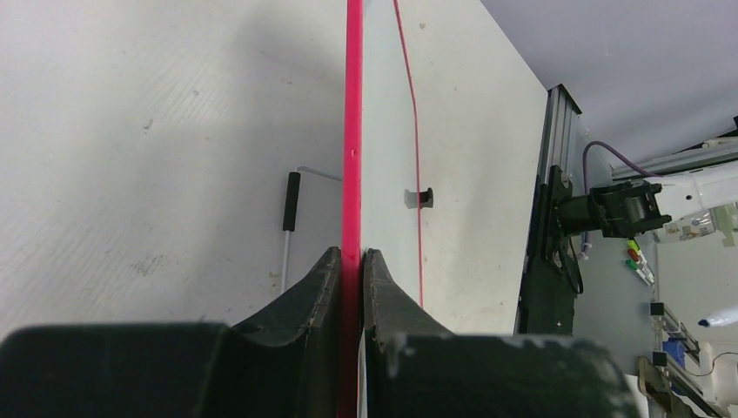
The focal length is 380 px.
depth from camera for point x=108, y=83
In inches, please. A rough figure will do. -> Approximately 10in
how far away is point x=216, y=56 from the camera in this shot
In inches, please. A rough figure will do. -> Approximately 13in
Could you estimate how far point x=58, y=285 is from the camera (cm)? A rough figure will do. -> Approximately 23cm
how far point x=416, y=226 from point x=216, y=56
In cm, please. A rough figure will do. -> Approximately 27cm
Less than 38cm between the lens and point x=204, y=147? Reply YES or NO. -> YES
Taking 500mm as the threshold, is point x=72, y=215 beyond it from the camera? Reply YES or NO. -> NO
